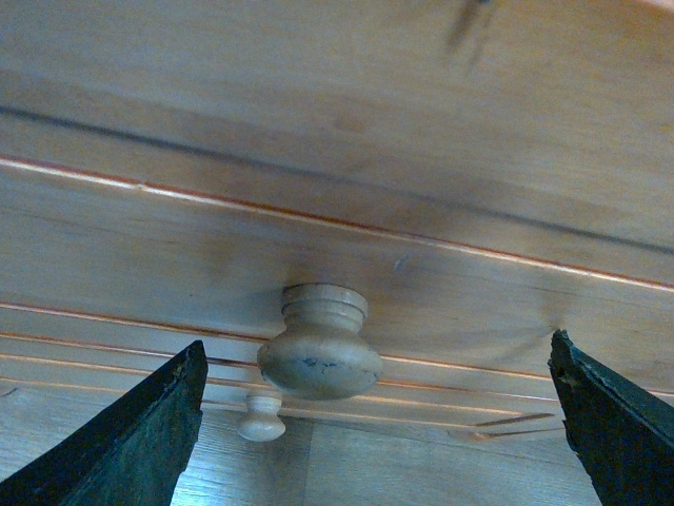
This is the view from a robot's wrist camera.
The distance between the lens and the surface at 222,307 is 0.097 meters.
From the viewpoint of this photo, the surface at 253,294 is 0.090 meters away.
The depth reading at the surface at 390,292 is 0.085 meters.
